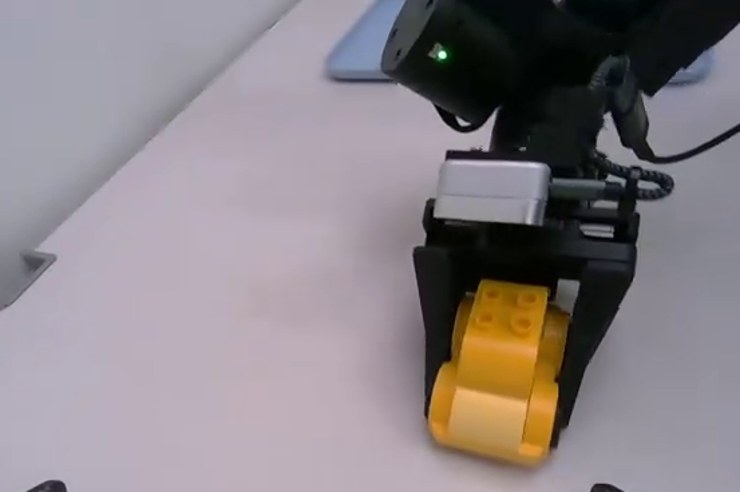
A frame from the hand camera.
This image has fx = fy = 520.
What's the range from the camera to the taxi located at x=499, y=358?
23.4 cm
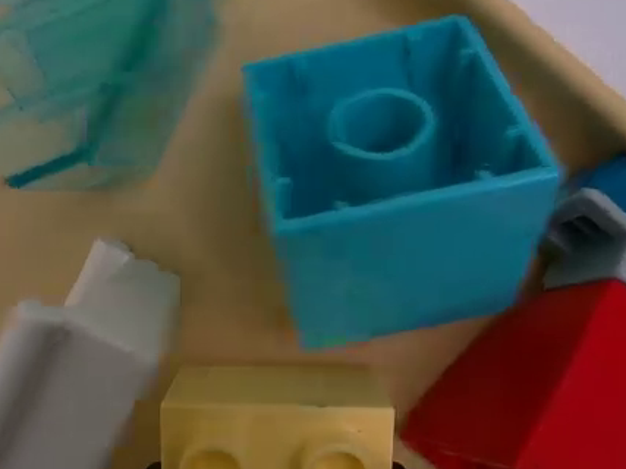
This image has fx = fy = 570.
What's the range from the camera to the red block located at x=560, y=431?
7.0 cm
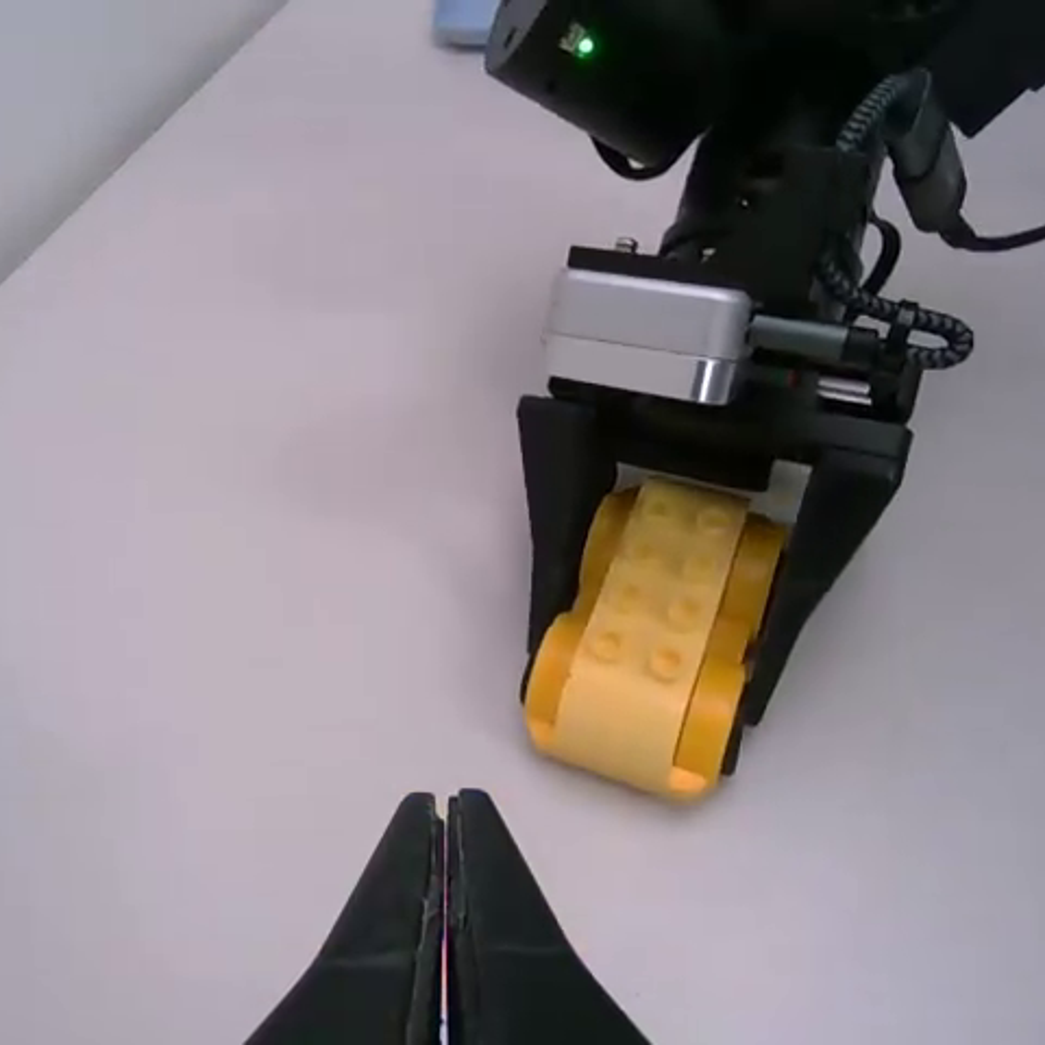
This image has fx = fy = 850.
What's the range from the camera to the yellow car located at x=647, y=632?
23.1 cm
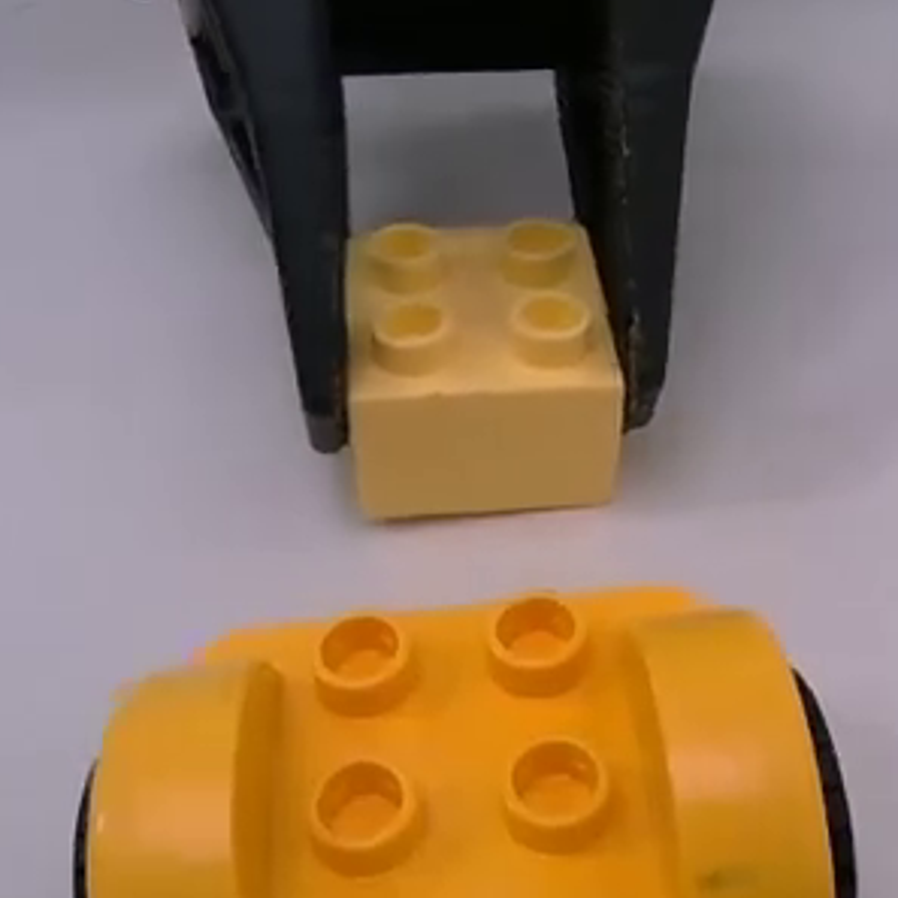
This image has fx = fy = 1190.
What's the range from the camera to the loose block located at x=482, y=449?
14.3 cm
